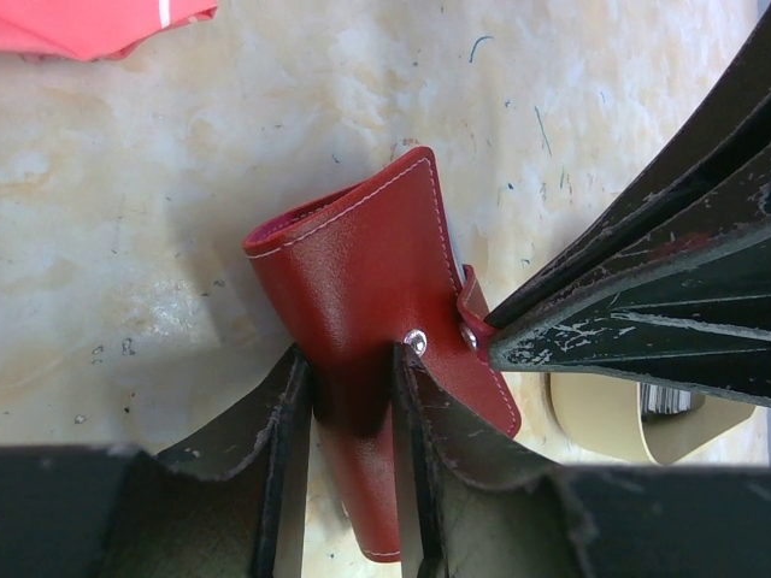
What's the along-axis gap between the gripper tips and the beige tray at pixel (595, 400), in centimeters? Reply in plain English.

2.4 centimeters in the pointing direction.

